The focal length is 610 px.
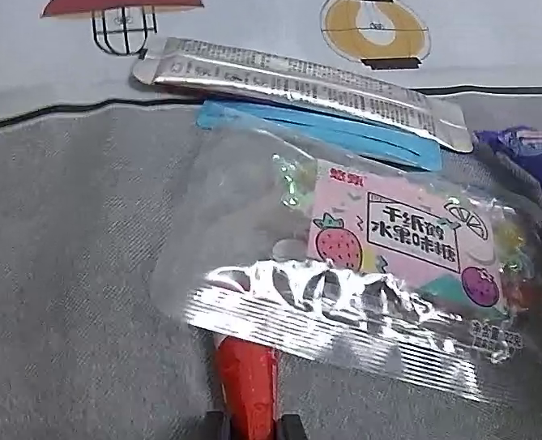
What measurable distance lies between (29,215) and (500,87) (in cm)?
26.0

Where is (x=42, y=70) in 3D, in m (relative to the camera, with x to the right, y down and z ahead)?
(-0.104, -0.070, 0.260)

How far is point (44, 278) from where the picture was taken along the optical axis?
18.9 cm

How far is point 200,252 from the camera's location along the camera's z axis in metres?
0.20

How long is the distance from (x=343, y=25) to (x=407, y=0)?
50mm

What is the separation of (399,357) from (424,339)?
1.2 cm

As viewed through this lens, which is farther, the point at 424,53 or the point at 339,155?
the point at 424,53

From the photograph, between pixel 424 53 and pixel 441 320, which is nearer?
pixel 441 320

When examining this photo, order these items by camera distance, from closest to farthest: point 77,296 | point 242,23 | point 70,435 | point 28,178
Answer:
1. point 70,435
2. point 77,296
3. point 28,178
4. point 242,23

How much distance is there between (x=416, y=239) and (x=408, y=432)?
68mm

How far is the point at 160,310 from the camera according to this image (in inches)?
7.33

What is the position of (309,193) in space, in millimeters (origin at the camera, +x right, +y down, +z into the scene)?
(13, -10, 215)

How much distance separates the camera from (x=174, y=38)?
286 millimetres

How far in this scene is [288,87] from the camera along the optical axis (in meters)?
0.27

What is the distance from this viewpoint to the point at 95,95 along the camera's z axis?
0.26 m

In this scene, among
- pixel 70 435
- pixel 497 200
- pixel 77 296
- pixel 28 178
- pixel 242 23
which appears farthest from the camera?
pixel 242 23

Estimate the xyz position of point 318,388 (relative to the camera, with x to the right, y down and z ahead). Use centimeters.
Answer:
(1.4, 5.0, 17.5)

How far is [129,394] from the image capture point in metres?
0.16

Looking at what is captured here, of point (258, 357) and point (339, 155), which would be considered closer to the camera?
point (258, 357)

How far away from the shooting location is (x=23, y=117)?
0.24m

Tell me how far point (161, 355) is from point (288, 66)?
6.50 inches

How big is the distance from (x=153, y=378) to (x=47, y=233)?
70mm

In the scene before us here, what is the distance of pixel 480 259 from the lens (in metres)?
0.21
